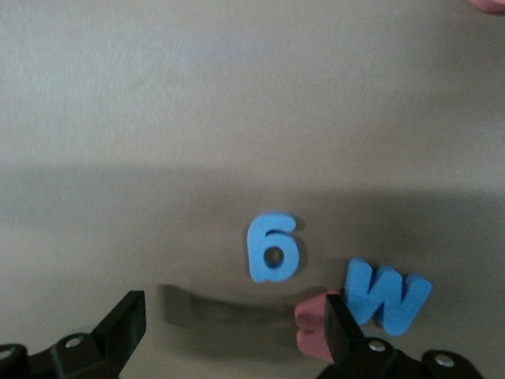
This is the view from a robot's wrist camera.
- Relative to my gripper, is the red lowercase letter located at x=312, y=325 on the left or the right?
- Right, I think.
